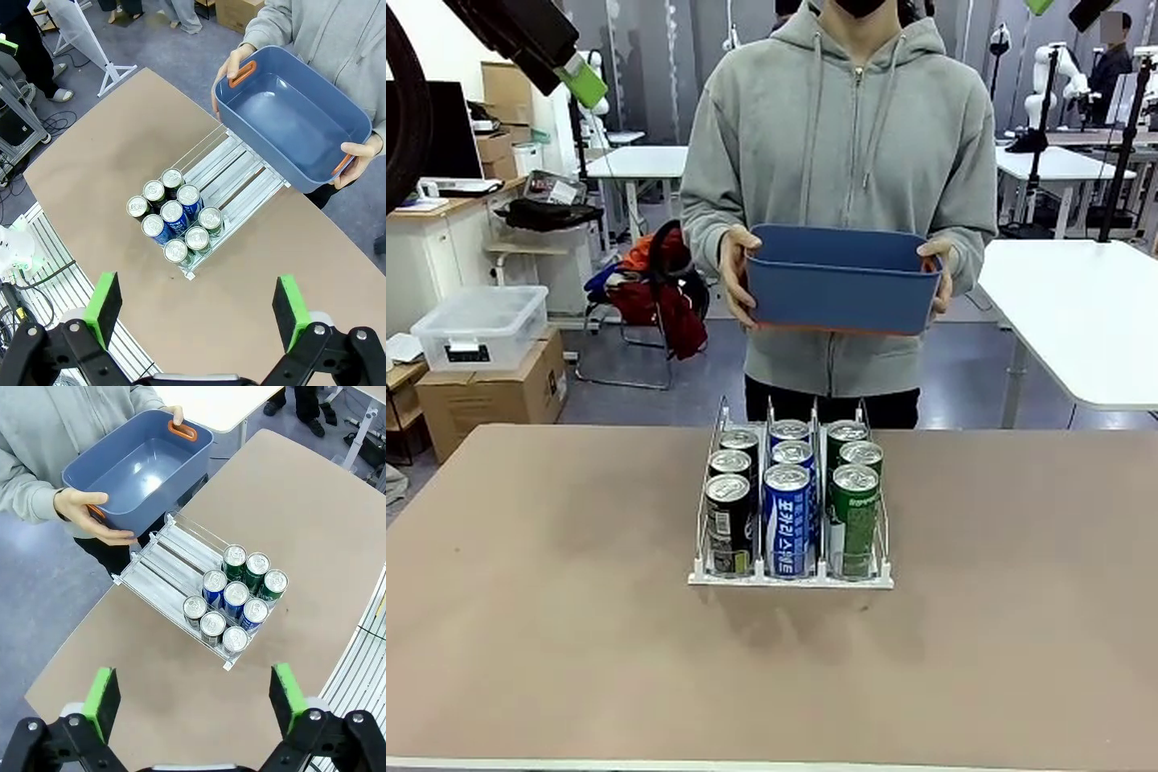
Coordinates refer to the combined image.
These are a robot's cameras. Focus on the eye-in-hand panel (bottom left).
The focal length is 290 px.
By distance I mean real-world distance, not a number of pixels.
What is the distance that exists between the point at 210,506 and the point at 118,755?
72.1 centimetres

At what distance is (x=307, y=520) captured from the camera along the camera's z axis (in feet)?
2.621

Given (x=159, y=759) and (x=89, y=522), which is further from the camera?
(x=159, y=759)

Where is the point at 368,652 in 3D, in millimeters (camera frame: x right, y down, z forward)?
(550, 230, 770)

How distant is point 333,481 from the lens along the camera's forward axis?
85.3 centimetres

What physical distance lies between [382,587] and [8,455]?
1.136 metres

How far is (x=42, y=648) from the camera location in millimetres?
1586

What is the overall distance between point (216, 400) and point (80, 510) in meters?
0.903

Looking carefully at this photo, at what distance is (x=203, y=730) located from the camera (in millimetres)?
610

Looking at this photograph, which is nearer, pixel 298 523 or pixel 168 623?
pixel 168 623

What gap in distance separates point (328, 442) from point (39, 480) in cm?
237.4

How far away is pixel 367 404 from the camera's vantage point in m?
2.401

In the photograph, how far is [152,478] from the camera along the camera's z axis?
0.623 m

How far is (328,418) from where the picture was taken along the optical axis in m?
2.177

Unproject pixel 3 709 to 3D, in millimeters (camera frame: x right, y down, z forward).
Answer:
(-1213, 831, 1432)

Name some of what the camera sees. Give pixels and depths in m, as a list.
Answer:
- cans (235, 606): 0.575 m
- dispenser (165, 564): 0.765 m

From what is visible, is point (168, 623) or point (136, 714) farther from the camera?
point (168, 623)

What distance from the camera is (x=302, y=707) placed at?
10.1cm
